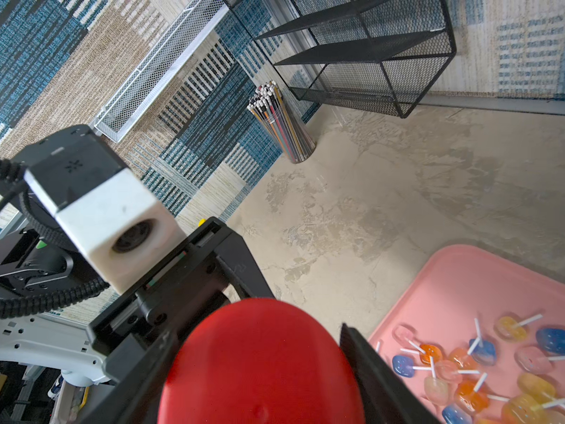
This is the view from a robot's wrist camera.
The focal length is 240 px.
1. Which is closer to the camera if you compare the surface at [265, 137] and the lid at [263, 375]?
the lid at [263, 375]
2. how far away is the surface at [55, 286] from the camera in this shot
approximately 184 millimetres
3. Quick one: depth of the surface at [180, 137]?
approximately 630 millimetres
